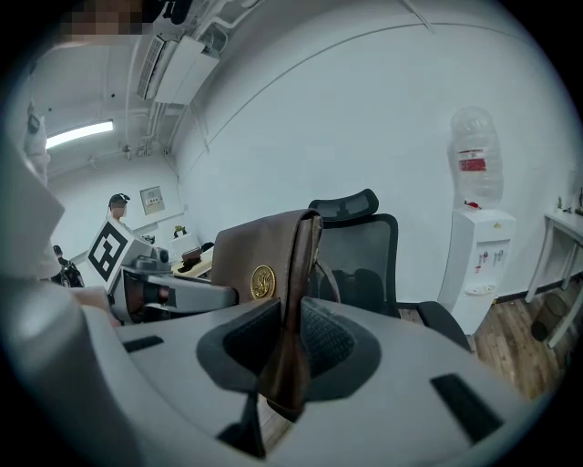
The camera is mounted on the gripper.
So is point x=175, y=207 further from the camera than 200 centimetres, would you say? (Y/N)
=> Y
So is point x=189, y=207 further from the camera than 120 centimetres, would you say? (Y/N)
=> Y
So is point x=395, y=294 further from the camera than 20 centimetres, would you say? (Y/N)
=> Y
So is point x=201, y=266 further from the camera than 55 centimetres, would you say? (Y/N)
=> Y
So is point x=359, y=169 further from the camera than 100 centimetres, would you say? (Y/N)
=> N
So is point x=371, y=300 further from the camera than 42 centimetres, would you say? (Y/N)
=> Y
Compute the depth of point x=392, y=123 in camera coordinates. In centimeters, please.
=> 58.0 centimetres
